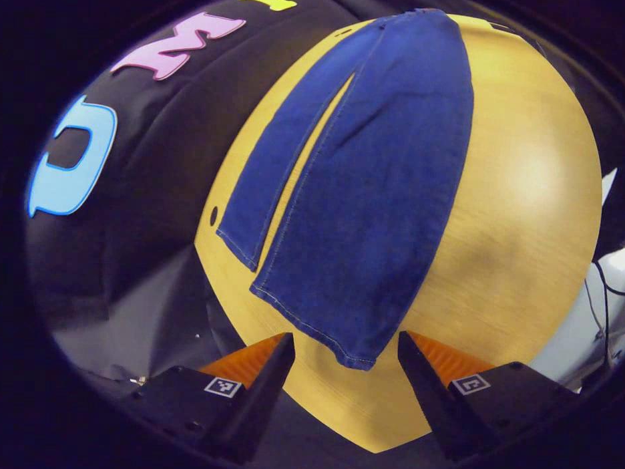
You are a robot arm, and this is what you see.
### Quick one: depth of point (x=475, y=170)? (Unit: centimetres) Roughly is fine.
I'd estimate 12 centimetres.

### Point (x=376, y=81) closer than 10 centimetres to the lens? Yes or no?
No.

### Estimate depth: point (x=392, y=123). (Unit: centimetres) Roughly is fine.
Looks like 18 centimetres.

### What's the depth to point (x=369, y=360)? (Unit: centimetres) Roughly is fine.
15 centimetres.

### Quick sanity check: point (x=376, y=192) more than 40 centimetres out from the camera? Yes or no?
No.

